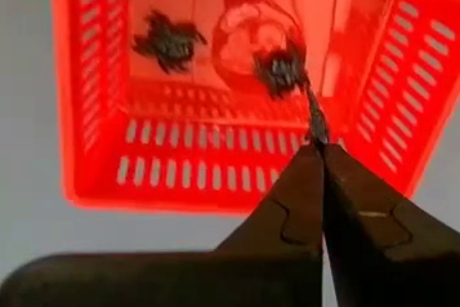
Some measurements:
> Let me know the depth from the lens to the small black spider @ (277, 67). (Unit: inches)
Approx. 8.4 in
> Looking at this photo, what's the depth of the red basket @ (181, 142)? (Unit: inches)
Approx. 8.2 in
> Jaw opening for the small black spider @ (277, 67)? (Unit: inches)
Approx. 0.9 in
